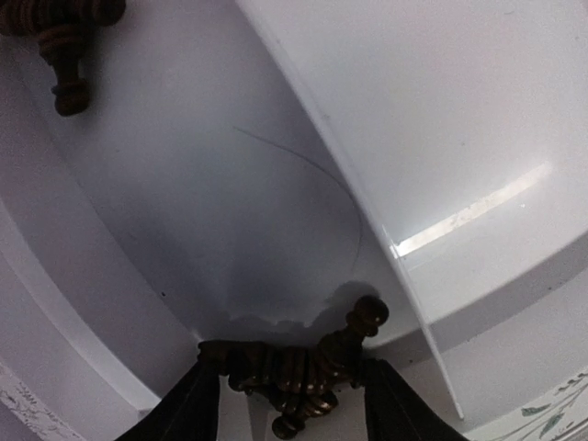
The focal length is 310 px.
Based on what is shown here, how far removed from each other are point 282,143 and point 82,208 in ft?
0.238

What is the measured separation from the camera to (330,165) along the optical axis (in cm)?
8.2

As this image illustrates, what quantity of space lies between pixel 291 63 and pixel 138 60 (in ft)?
0.144

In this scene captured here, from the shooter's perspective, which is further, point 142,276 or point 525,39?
point 142,276

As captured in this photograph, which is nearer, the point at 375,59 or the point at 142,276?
the point at 375,59

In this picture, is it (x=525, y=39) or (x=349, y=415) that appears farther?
(x=349, y=415)

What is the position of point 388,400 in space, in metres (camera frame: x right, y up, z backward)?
(0.026, -0.050, -0.072)

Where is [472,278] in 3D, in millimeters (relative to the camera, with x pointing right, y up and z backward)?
(60, -21, -91)

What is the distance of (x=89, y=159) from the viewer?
86mm

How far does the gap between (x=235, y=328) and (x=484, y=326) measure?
0.304 feet

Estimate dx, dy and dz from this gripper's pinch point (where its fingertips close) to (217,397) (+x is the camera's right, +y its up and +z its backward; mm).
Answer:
(-25, -10, 1)

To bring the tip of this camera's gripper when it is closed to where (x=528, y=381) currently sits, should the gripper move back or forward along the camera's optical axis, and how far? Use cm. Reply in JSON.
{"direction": "back", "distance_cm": 1.7}

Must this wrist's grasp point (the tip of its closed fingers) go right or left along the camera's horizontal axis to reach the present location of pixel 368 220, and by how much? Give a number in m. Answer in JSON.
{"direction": "right", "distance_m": 0.021}

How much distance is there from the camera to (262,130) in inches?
3.13

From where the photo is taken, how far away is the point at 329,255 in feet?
0.301

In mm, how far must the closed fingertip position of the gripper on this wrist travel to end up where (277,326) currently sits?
18

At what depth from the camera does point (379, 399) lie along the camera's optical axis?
7.8cm

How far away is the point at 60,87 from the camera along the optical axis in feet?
0.226

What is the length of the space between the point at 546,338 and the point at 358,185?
0.313 feet

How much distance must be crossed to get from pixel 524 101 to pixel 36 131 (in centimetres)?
15.8

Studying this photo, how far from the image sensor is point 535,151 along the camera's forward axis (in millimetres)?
74

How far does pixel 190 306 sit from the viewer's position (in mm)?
103

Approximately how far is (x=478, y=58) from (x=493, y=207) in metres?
0.044

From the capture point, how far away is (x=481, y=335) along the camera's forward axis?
9.9 cm

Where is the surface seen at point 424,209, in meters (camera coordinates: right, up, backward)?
(0.038, 0.002, -0.084)
